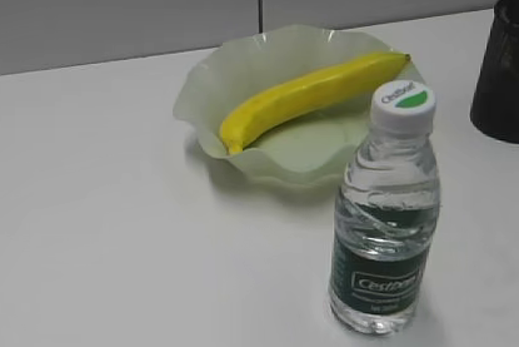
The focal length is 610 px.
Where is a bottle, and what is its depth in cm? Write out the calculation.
Location: (387, 201)
Edges: (336, 198), (436, 215)
Apparent size = sqrt((436 - 336)**2 + (215 - 198)**2) = 101 px
Actual size ~ 5.5 cm
Depth = focal length * actual size / apparent size = 610 * 5.5 / 101 = 33.2 cm
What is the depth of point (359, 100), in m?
0.577
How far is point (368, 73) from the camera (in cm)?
54.5
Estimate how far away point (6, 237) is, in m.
0.519
